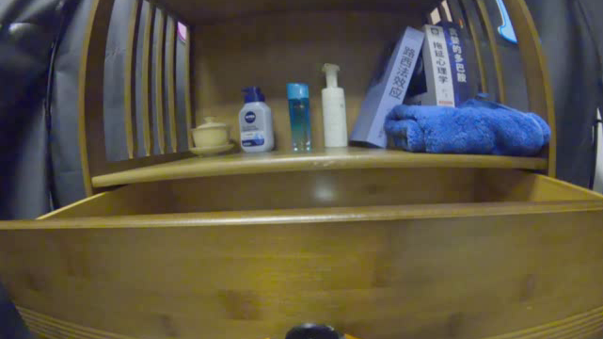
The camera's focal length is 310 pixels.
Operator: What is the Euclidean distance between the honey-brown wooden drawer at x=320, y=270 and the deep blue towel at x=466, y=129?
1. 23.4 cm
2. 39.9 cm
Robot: 1.
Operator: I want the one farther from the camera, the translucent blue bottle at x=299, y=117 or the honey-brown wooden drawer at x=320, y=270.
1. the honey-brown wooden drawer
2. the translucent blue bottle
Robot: 2.
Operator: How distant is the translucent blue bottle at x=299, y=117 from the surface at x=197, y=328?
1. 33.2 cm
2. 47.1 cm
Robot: 2.
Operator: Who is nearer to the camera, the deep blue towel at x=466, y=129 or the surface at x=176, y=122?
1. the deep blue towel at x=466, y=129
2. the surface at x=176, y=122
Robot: 1.
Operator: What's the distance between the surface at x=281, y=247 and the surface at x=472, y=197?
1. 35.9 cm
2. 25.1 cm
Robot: 1.
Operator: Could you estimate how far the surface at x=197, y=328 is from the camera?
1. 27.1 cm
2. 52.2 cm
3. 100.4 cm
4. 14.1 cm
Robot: 4.
